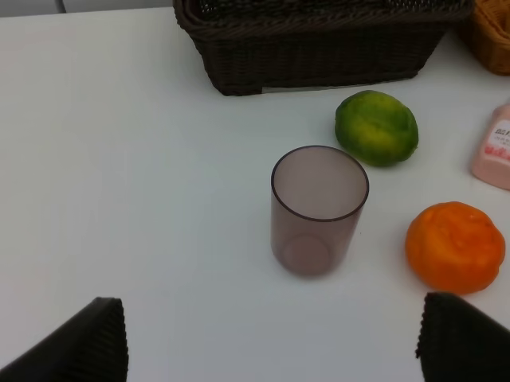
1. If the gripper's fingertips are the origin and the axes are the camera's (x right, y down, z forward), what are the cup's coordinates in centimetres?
[4.0, -1.7, 23.8]
